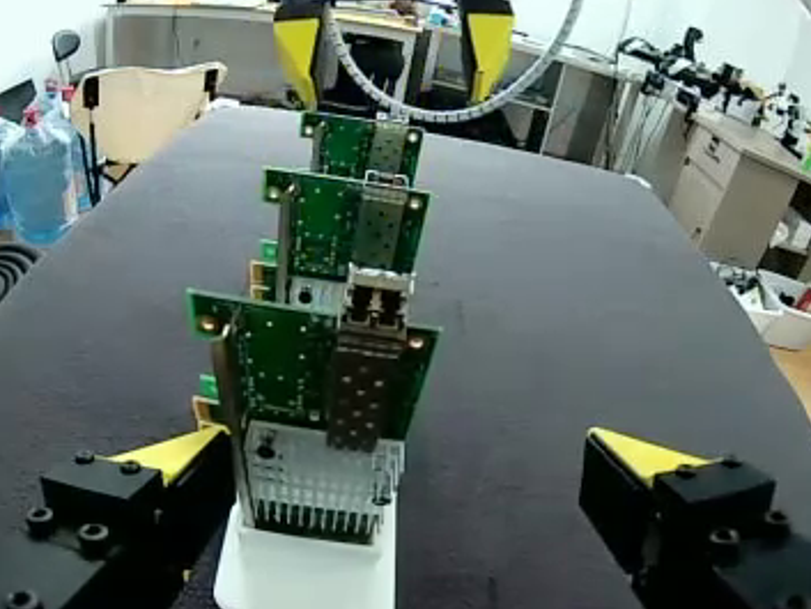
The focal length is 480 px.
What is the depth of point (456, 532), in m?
0.217
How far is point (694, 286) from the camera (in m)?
0.471
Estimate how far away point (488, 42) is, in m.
0.238
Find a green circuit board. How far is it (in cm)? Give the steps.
Pixel: (341, 224)
Endpoints: (284, 221), (418, 239)
Size in the image = sqrt((418 - 284)^2 + (239 - 221)^2) = 135 px
Real size: about 5.3 cm
Depth = focal length * real size / size in the image = 480 * 5.3 / 135 = 18.8 cm
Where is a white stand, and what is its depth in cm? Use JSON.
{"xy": [274, 580], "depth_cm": 17.4}
